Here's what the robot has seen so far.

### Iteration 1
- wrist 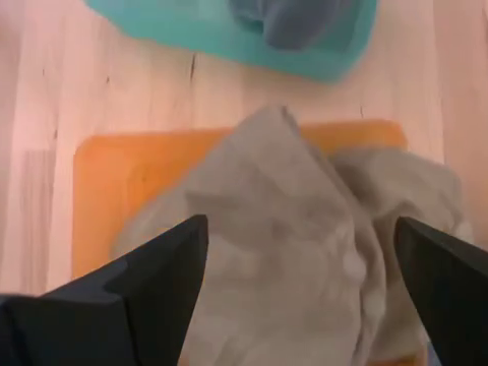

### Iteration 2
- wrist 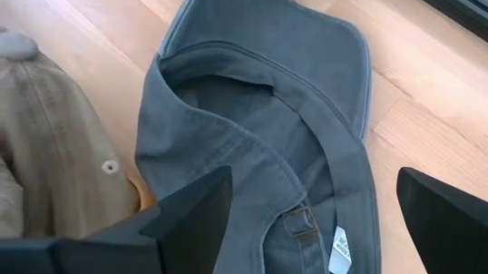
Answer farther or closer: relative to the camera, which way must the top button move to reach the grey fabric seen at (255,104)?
farther
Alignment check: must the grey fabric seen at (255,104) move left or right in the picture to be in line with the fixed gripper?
right
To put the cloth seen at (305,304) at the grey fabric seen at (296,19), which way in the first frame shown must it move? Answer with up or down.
up
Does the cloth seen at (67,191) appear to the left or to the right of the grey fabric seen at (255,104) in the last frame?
left
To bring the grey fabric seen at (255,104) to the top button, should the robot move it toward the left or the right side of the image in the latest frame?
left
